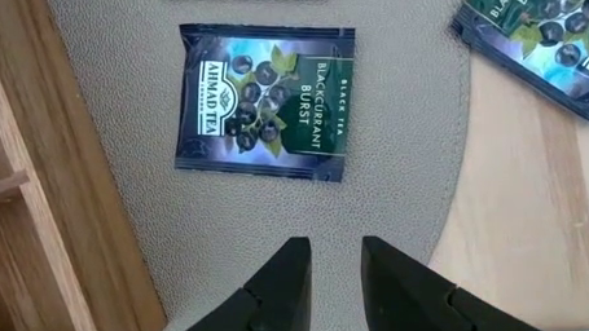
From where this photo was taken, how far away is the spot at column 544, row 303? In cm, please.
17.8 cm

I'd like the distance from the camera to the spot at column 223, row 216. In cm, please.
19.1 cm

Could you estimate how far the spot at column 1, row 264 is from the camera? In cm, please.
19.7 cm

Could you estimate how far the spot at column 479, row 254 is from the camera? In cm, please.
18.1 cm

Could you estimate how far the spot at column 532, row 210 is from the camera? In cm, please.
17.7 cm

